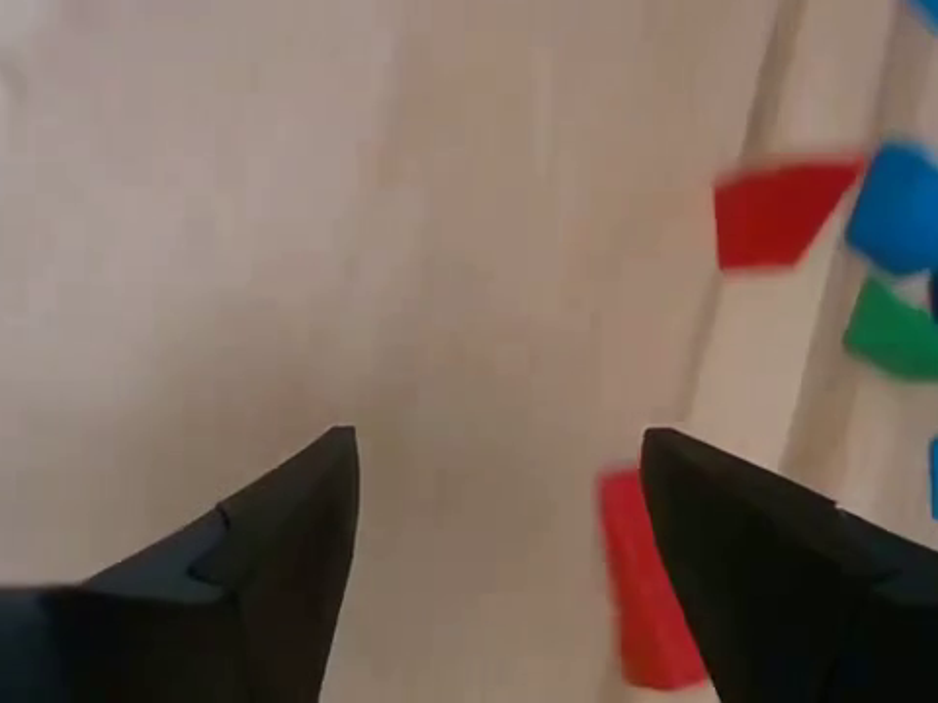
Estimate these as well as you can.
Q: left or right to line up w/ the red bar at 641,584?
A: right
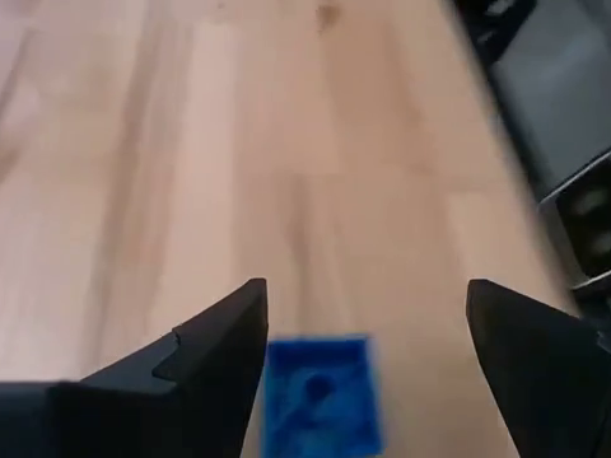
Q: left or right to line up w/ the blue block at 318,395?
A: left
